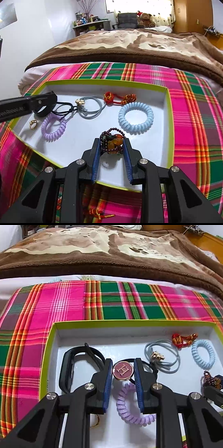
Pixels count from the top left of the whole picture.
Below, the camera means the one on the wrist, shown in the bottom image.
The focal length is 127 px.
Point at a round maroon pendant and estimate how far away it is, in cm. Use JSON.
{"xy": [123, 371], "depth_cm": 11.4}
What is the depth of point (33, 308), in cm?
18.7
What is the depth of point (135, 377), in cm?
9.7
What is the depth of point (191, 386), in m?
0.148
